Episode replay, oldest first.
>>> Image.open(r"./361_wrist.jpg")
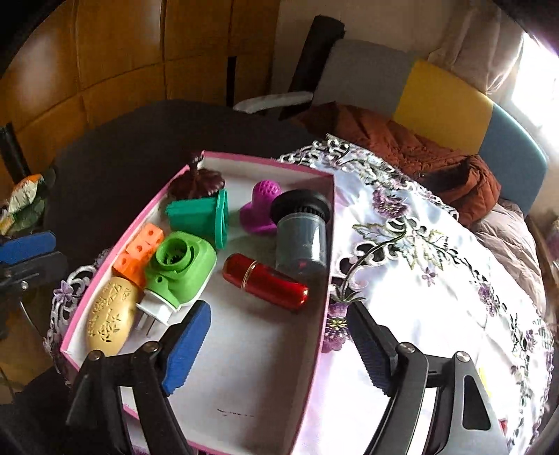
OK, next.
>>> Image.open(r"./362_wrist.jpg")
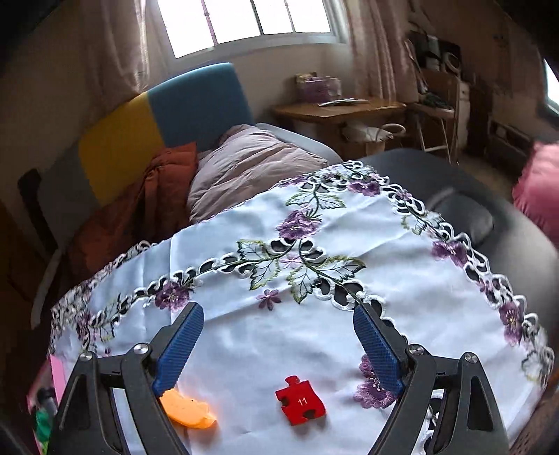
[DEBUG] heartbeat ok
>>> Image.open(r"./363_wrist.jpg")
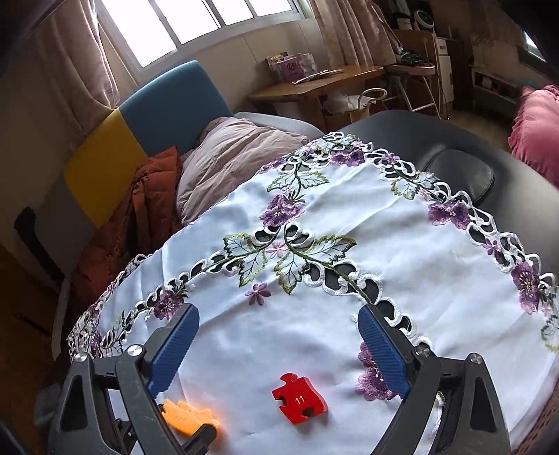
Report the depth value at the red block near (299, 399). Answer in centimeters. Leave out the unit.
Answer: 14
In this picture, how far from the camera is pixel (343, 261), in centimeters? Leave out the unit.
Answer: 22
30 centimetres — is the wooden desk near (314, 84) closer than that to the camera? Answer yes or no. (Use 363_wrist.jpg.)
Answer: no
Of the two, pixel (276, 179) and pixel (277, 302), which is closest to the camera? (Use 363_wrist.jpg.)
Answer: pixel (277, 302)
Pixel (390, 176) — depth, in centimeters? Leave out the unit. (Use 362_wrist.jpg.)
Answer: 36
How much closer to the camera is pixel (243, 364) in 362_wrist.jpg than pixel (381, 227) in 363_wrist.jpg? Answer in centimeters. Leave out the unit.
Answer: 3
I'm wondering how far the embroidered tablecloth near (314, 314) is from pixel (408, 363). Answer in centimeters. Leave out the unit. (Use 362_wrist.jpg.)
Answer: 16
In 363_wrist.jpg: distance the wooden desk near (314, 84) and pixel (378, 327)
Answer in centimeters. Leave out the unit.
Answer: 86
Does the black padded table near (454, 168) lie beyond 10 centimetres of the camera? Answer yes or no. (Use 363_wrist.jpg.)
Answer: yes
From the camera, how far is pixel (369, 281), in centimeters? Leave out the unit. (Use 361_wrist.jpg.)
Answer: 20
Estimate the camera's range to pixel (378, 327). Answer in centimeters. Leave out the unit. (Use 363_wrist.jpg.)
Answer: 9
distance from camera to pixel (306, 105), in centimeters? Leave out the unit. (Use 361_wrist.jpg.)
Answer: 84
